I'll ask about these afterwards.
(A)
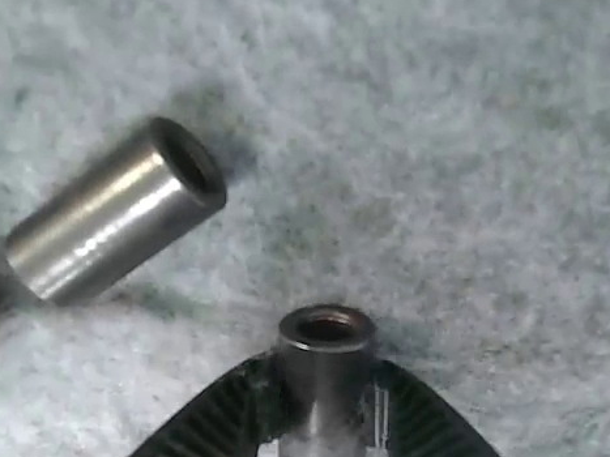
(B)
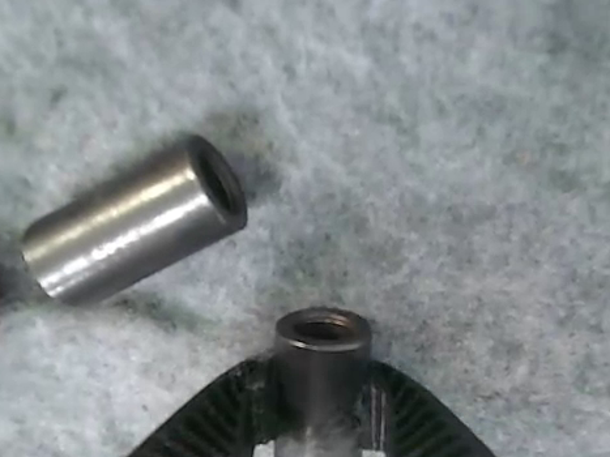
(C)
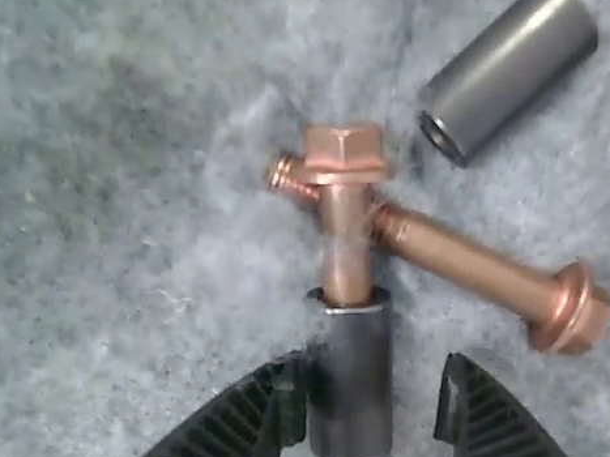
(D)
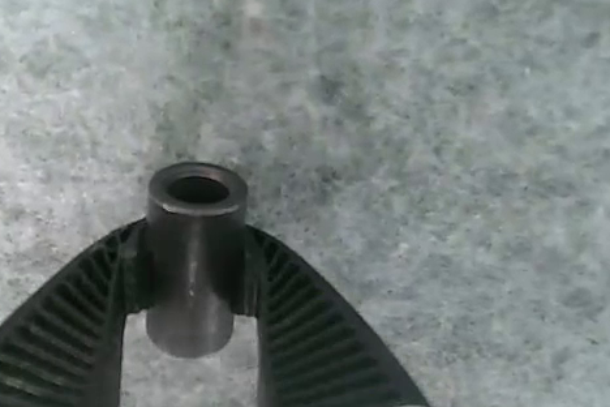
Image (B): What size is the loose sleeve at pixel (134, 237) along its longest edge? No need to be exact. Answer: 0.04 m
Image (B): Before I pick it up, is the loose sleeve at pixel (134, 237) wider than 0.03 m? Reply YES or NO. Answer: NO
